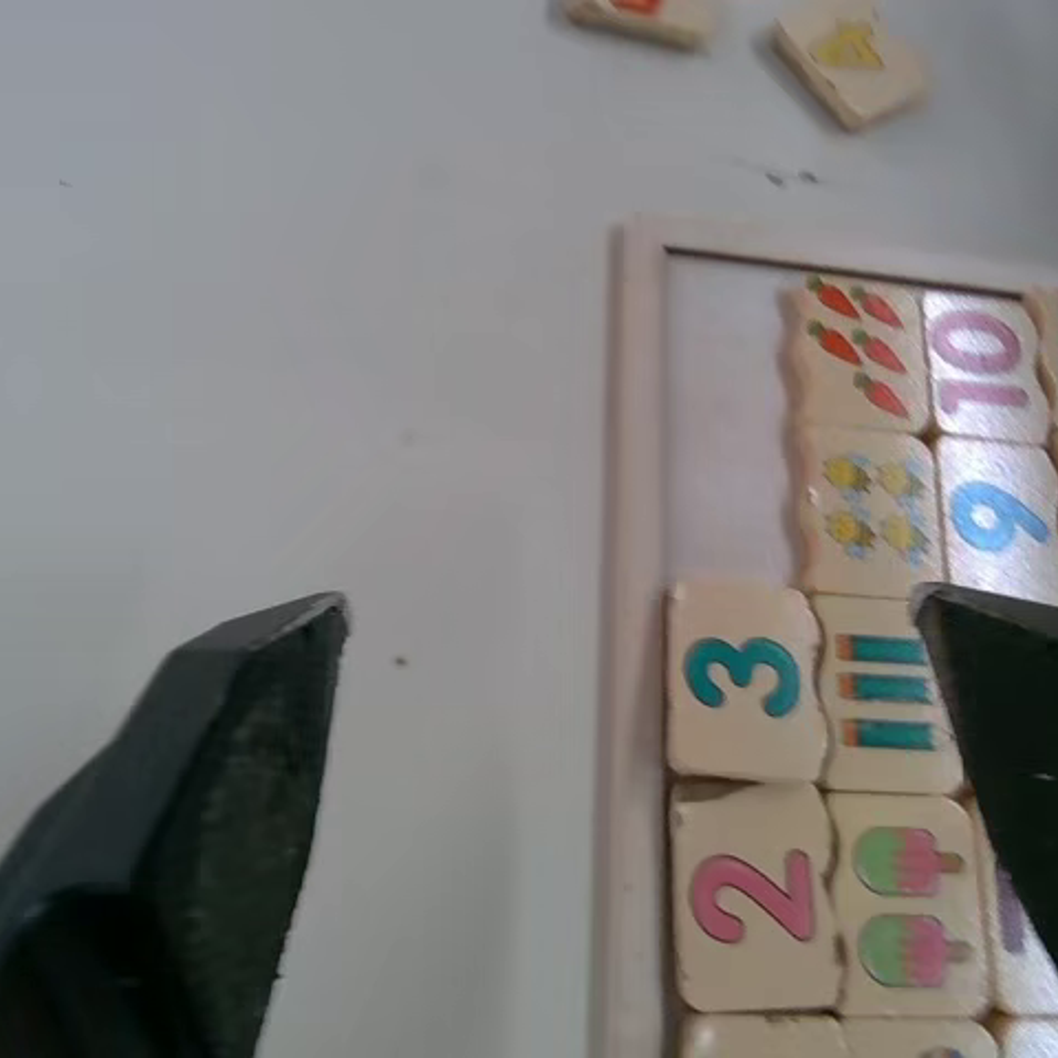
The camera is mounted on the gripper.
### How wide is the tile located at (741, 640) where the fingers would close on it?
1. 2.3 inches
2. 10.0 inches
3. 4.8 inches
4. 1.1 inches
4

